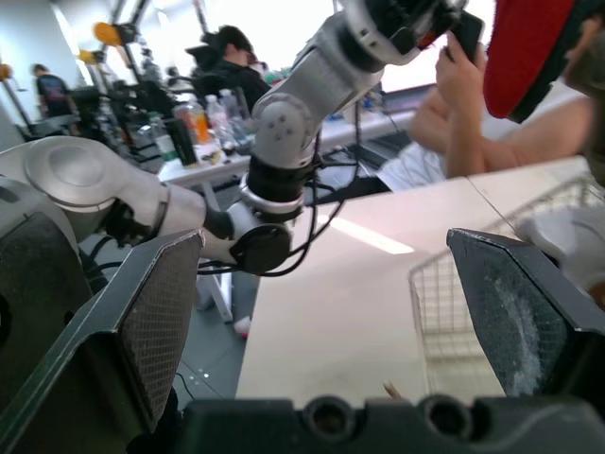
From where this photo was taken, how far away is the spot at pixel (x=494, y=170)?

83.9 cm

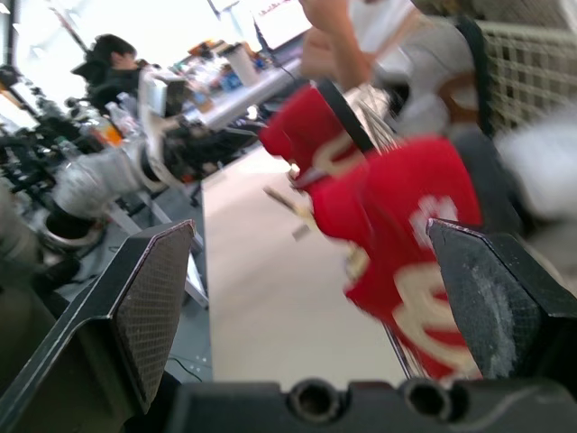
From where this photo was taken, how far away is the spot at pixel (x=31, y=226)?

41.5 cm

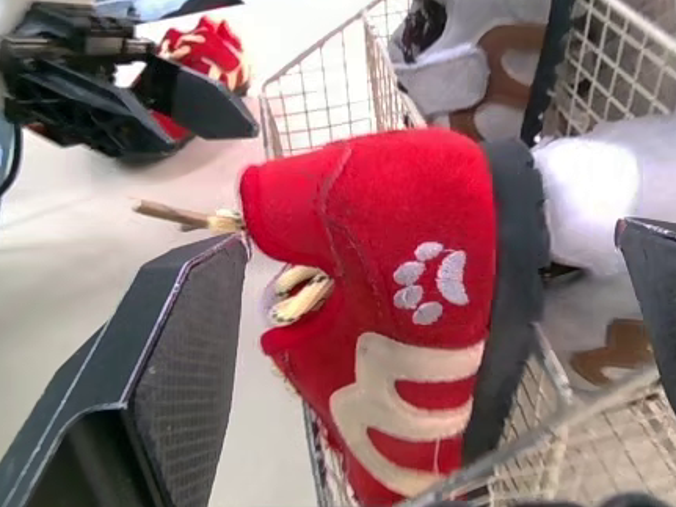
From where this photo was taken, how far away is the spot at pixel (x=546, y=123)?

28.5 cm

